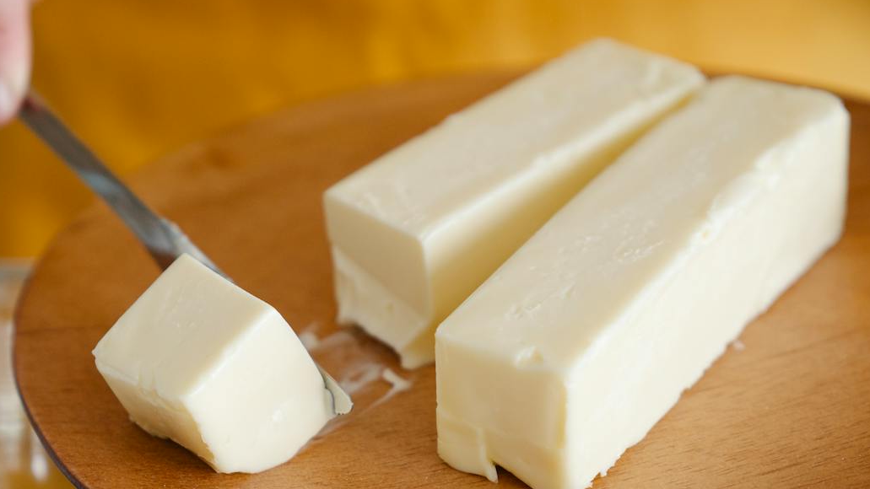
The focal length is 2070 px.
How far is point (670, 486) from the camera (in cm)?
34.9
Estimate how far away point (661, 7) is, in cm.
53.8
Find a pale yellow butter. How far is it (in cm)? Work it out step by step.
Location: (639, 283)
Endpoints: (452, 464), (833, 96)
Span in the image = √((833 − 452)² + (464 − 96)²) = 530 px
True span ≈ 9.5 cm
Distance from the camera = focal length × true span ÷ span in the image = 2070 × 9.5 ÷ 530 = 37.1 cm
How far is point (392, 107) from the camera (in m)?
0.461
